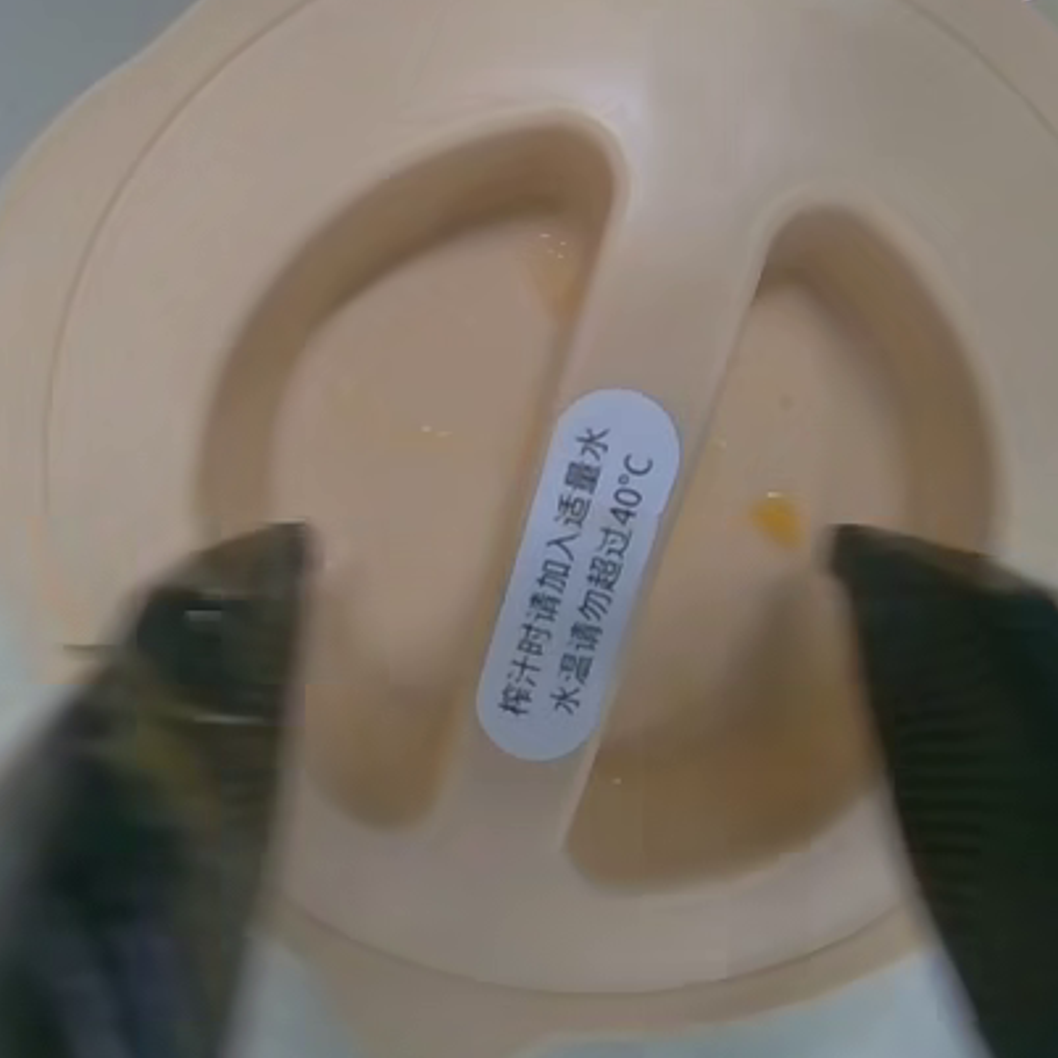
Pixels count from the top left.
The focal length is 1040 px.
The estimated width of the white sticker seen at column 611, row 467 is 1.2 cm.
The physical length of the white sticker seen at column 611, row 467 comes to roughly 3.8 cm.
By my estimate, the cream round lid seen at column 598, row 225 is 10.6 cm from the camera.
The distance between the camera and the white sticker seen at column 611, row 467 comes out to 10.0 cm.
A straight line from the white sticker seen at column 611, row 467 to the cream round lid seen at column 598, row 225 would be 2.6 cm long.
